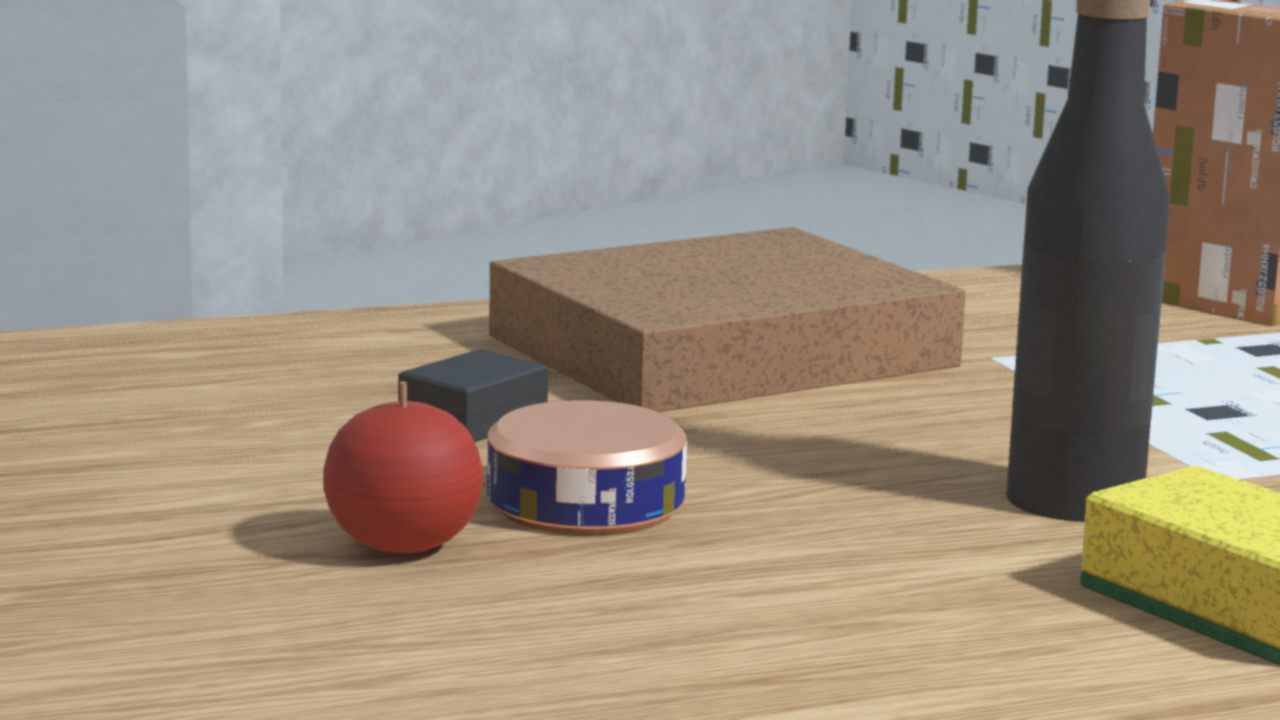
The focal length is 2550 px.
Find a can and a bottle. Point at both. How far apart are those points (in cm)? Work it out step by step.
Can: at (586, 467), depth ≈ 105.1 cm
Bottle: at (1090, 279), depth ≈ 106.6 cm
Offset across the image ≈ 22.4 cm
Depth offset = 106.6 - 105.1 = 1.5 cm
Distance = √(offset across the image² + depth offset²) = √(22.4² + 1.5²) = 22.5 cm
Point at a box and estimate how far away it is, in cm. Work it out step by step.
Location: (724, 317)
Edge pixels: (506, 344), (965, 292)
Size in the image = √((965 - 506)² + (344 - 292)²) = 462 px
Real size ≈ 23.9 cm
Distance = focal length × real size / size in the image = 2550 × 23.9 / 462 = 131.9 cm
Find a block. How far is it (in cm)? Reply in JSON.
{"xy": [477, 387], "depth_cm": 117.2}
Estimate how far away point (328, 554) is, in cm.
103.2
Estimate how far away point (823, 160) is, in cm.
562.7
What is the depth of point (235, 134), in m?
3.800
